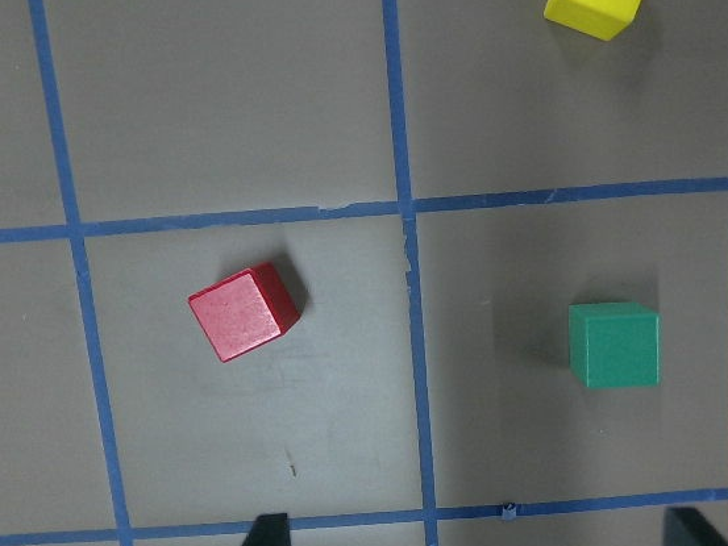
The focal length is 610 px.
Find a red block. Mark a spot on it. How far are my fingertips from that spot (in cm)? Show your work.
Where the fingertips would meet: at (472, 523), depth: about 16.0 cm
Red block: at (246, 309), depth: about 39.9 cm
Ahead = object depth - fingertip depth = 39.9 - 16.0 = 23.9 cm
Right of the fingertips: about -12.9 cm
Down from the fingertips: about -5.4 cm
Distance = sqrt(ahead^2 + right^2 + down^2) = sqrt(23.9^2 + (-12.9)^2 + (-5.4)^2) = 27.7 cm
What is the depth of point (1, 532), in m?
0.48
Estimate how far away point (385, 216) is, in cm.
43.7
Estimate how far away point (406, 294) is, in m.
0.45
